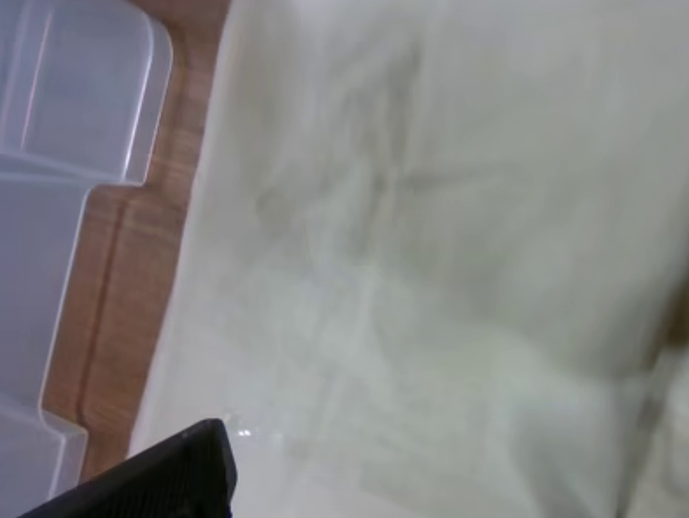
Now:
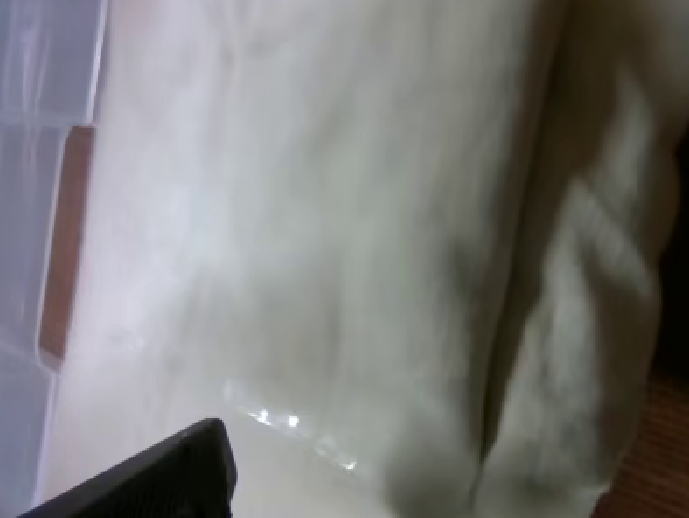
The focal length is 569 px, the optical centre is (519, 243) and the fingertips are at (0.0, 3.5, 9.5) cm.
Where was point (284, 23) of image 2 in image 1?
[447, 169]
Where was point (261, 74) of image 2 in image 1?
[419, 206]
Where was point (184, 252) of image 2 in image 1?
[312, 349]
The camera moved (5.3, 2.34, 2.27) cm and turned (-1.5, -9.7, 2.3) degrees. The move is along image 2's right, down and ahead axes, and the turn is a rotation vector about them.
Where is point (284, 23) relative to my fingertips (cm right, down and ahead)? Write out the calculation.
In image 1: (447, 169)
Lens distortion: small
With the camera's turn undone = (447, 169) rotated by (1.5, 9.7, -2.3) degrees = (540, 155)
Disparity in x = 540 - 284 = 256 px
Pixels from centre = 540 - 519 = 21 px
Depth = (focal length * move right - pixels from centre * move ahead) / disparity = (569 * 5.3 - 21 * 2.27) / 256 = (3015.7 - 47.67) / 256 = 2968.03 / 256 = 11.6 cm
Right of the camera = (x - centre x) * depth / focal length = (284 - 519) * 11.6 / 569 = -4.8 cm
Down from the camera = (y - centre y) * depth / focal length = (23 - 243) * 11.6 / 569 = -4.5 cm
Offset = (right, down, depth) - fingertips = (-4.8, -4.5, 11.6) - (0.0, 3.5, 9.5) = (-4.8, -8.0, 2.1) cm
Between the fingers? no
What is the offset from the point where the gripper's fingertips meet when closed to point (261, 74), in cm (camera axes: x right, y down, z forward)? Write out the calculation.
In image 1: (419, 206)
Lens distortion: small
With the camera's turn undone = (419, 206) rotated by (1.5, 9.7, -2.3) degrees = (515, 194)
Disparity in x = 515 - 261 = 254 px
Pixels from centre = 515 - 519 = -4 px
Depth = (focal length * move right - pixels from centre * move ahead) / disparity = (569 * 5.3 - (-4) * 2.27) / 254 = (3015.7 - (-9.08)) / 254 = 3024.78 / 254 = 11.9 cm
Right of the camera = (x - centre x) * depth / focal length = (261 - 519) * 11.9 / 569 = -5.4 cm
Down from the camera = (y - centre y) * depth / focal length = (74 - 243) * 11.9 / 569 = -3.5 cm
Offset = (right, down, depth) - fingertips = (-5.4, -3.5, 11.9) - (0.0, 3.5, 9.5) = (-5.4, -7.0, 2.4) cm
Between the fingers? no
